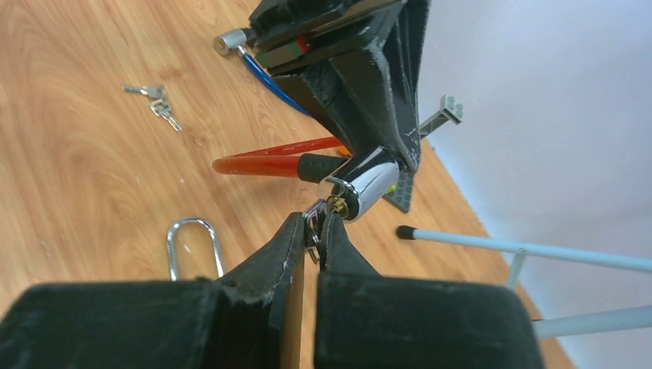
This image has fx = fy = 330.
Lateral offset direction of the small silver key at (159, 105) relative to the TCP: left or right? Left.
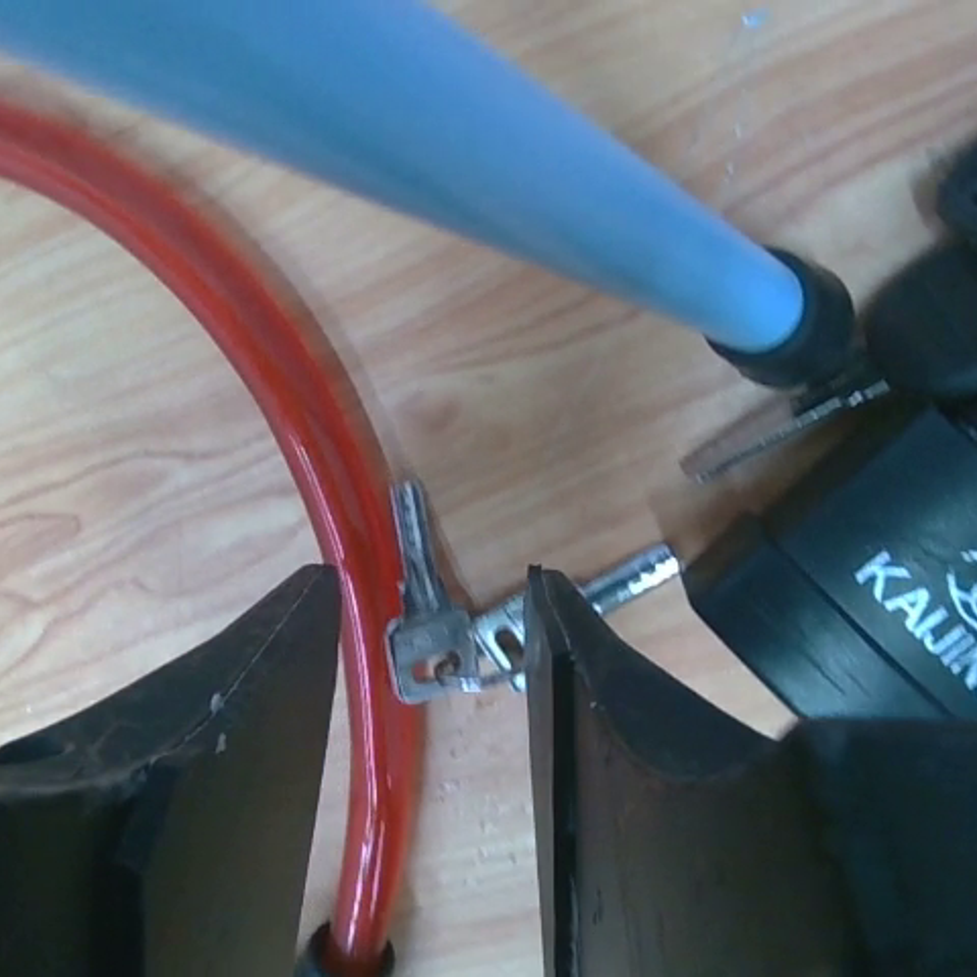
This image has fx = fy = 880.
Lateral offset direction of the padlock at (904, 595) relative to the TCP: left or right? Right.
